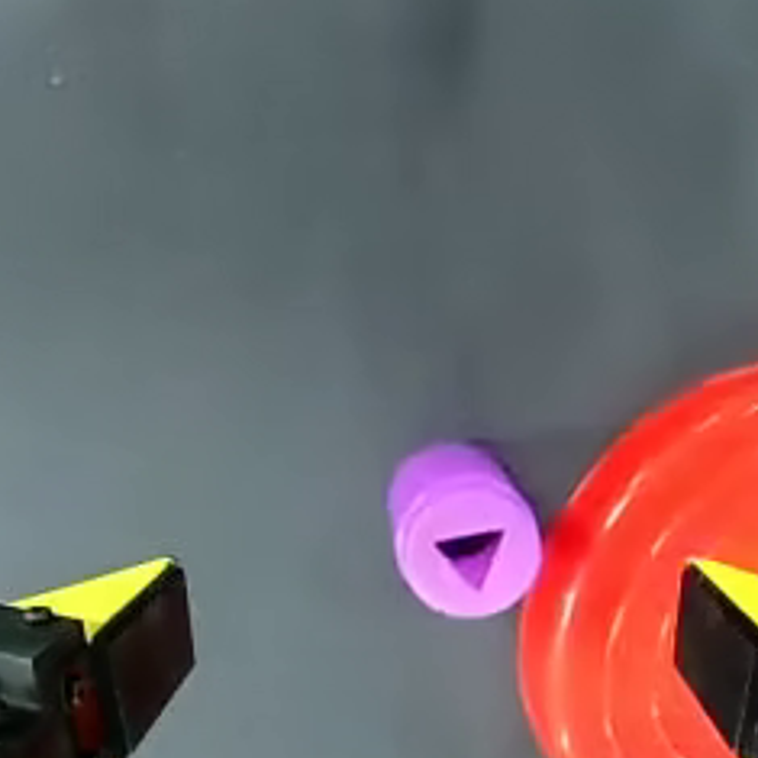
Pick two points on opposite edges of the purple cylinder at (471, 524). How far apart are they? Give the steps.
Real size ≈ 3.0 cm
Endpoints: (396, 562), (523, 499)
Size in pixels = sqrt((523 - 396)^2 + (562 - 499)^2) = 142 px
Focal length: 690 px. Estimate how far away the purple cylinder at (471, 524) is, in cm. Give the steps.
Distance = focal length * real size / size in pixels = 690 * 3.0 / 142 = 14.6 cm
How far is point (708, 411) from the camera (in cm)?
18.1
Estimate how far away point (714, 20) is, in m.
0.20
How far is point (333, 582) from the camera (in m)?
0.19
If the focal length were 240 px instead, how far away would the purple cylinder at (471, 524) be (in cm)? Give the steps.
Distance = focal length * real size / size in pixels = 240 * 3.0 / 142 = 5.1 cm
